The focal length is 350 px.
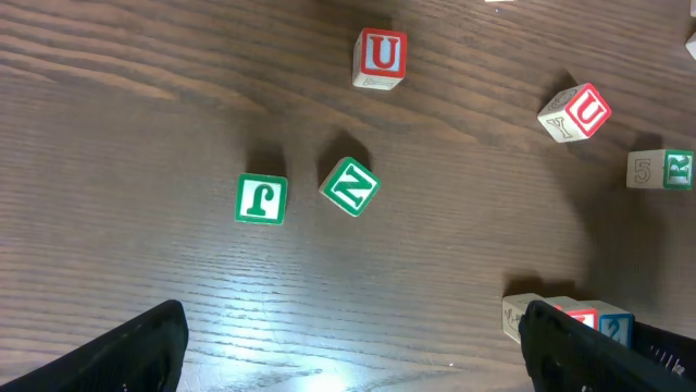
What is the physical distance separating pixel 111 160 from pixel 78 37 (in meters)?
0.082

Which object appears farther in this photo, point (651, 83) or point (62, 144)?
point (651, 83)

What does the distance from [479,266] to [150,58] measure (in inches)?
11.12

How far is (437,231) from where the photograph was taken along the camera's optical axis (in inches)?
10.74

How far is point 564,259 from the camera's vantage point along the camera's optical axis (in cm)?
29.2

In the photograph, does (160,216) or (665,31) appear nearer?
(160,216)

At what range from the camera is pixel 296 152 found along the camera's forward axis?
0.831ft

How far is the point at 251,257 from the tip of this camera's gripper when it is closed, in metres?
0.171

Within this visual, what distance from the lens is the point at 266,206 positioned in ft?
0.725

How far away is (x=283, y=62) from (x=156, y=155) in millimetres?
108

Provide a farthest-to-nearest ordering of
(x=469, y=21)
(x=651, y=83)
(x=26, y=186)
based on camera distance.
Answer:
(x=651, y=83) > (x=469, y=21) > (x=26, y=186)

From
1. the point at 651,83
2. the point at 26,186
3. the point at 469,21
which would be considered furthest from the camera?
the point at 651,83

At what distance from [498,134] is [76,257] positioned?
315mm

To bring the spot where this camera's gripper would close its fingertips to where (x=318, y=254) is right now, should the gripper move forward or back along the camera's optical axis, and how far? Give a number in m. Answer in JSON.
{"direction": "forward", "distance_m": 0.164}

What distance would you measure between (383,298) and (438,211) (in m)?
0.079

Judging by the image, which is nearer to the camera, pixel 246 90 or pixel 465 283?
pixel 246 90

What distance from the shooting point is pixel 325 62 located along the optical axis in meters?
0.254

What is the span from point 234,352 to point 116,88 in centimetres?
19.8

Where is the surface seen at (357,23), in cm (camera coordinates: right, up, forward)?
(0.5, 12.6, 25.7)

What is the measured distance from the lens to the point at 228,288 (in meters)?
0.249

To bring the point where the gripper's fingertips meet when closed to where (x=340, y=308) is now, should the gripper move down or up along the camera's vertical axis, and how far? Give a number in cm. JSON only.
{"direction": "down", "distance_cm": 5.0}

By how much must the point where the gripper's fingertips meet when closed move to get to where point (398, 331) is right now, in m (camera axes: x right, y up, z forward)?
(0.038, -0.070, 0.176)

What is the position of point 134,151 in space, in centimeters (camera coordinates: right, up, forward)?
(-14.5, 3.0, 23.6)

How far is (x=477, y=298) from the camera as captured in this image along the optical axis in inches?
11.05

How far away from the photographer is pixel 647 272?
30.6 centimetres

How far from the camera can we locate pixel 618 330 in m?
0.265

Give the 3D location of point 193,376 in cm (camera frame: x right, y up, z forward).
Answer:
(-11.1, -12.7, 24.8)
